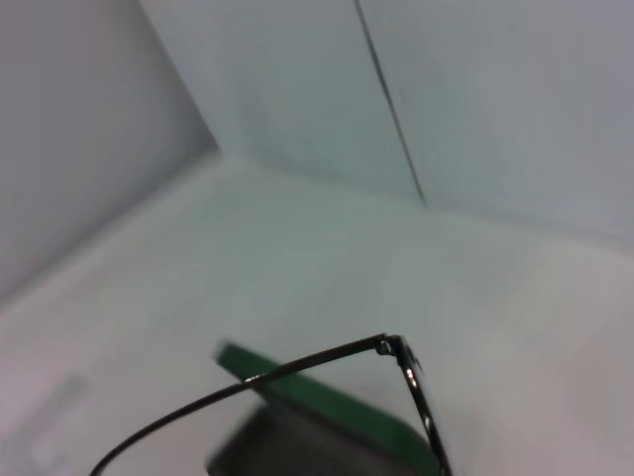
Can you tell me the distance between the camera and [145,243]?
77.8 cm

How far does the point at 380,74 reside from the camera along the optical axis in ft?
1.66

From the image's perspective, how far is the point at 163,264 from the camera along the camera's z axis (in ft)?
2.35

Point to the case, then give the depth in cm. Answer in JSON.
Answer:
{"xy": [327, 402], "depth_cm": 34.9}

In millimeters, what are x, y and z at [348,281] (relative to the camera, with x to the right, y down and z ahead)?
(23, 39, 558)

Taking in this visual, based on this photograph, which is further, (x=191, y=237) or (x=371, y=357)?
(x=191, y=237)

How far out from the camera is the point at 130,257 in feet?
2.50

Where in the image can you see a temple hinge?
[396, 349]

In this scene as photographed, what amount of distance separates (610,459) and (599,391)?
1.87 inches

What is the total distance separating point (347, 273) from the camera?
1.864 ft

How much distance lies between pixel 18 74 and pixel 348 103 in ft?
1.30

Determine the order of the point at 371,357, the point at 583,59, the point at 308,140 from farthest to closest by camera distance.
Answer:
the point at 308,140, the point at 371,357, the point at 583,59

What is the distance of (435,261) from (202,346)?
0.23 m

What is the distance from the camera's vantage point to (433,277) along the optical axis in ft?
1.70

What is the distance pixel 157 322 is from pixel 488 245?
0.34 metres

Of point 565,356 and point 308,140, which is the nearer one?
point 565,356

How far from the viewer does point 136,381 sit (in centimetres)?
56.1

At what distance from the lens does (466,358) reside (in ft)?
1.44

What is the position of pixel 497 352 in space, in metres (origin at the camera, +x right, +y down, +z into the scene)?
(0.125, 0.081, 0.432)
